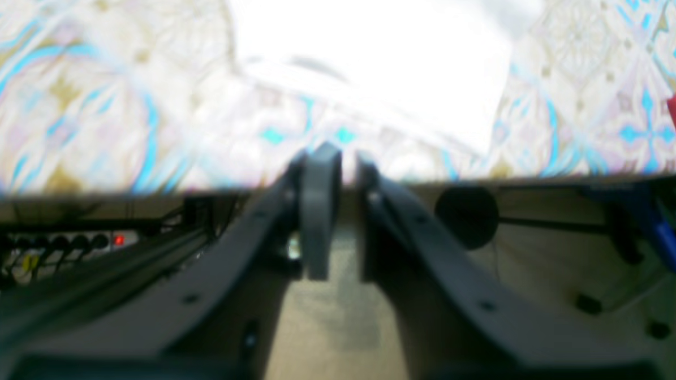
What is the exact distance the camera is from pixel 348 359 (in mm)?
881

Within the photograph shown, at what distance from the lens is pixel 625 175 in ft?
0.753

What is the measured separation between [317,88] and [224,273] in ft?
0.461

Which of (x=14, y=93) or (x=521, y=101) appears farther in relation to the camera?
(x=521, y=101)

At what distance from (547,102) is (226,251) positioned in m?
0.233

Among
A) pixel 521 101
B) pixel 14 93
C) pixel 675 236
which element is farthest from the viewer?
pixel 675 236

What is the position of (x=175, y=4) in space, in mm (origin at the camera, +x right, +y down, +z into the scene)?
(-89, -102, 169)

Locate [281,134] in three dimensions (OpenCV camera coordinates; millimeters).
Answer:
(-33, -32, 178)

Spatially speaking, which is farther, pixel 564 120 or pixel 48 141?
pixel 564 120

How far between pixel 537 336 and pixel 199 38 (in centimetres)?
19.5

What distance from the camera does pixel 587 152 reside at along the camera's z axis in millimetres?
220

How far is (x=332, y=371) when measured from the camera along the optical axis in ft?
2.868

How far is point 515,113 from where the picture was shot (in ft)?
0.682

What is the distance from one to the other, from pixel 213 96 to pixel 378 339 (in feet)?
2.927

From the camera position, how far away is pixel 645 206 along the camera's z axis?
0.983ft

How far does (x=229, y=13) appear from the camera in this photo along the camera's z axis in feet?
0.570

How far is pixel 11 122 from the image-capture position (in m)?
0.152

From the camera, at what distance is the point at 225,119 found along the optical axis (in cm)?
17.2

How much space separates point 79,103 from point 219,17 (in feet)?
0.284

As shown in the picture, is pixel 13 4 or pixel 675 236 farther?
pixel 675 236

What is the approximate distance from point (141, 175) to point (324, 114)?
10.5cm

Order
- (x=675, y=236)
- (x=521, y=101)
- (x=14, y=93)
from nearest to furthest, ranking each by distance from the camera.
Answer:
(x=14, y=93), (x=521, y=101), (x=675, y=236)

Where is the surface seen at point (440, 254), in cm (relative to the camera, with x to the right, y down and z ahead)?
(2.3, 1.4, 7.0)
